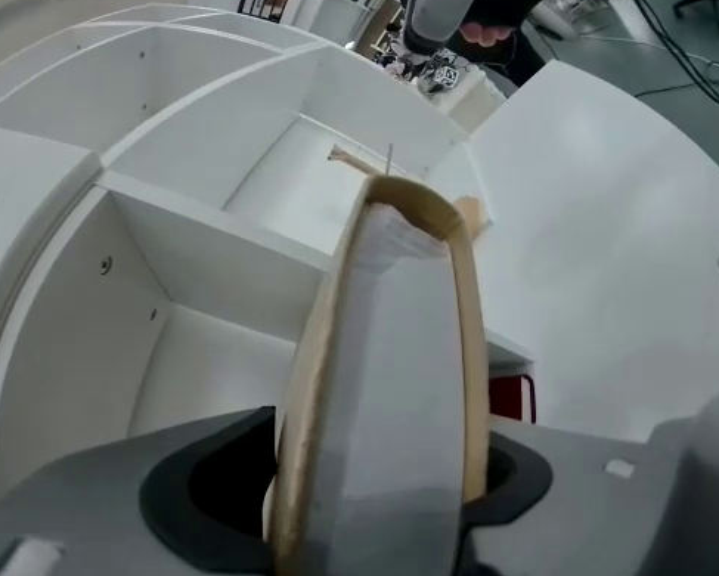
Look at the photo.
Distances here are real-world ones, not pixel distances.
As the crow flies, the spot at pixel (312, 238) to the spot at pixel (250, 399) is 339 millimetres.
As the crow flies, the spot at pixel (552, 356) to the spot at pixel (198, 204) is 425 millimetres.
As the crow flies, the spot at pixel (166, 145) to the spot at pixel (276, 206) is 309 millimetres.
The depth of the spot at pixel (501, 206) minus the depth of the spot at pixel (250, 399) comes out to 144 millimetres.
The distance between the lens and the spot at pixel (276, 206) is 465 millimetres.
